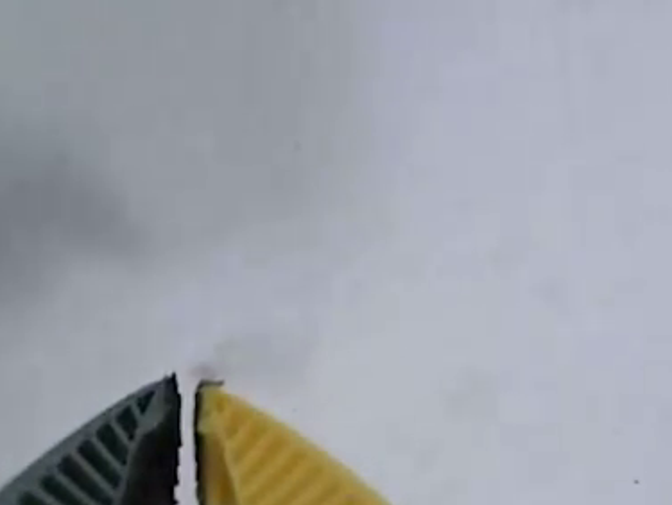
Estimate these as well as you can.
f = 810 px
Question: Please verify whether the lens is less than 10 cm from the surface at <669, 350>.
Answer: no

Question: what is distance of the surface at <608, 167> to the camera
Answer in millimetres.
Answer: Approximately 199 mm.

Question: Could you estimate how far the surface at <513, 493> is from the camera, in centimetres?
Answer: Somewhere near 18.3 cm.

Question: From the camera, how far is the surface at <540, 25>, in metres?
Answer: Around 0.197 m.

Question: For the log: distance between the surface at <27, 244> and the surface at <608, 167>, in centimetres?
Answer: 13.2 cm or so.

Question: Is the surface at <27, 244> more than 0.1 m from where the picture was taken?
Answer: yes

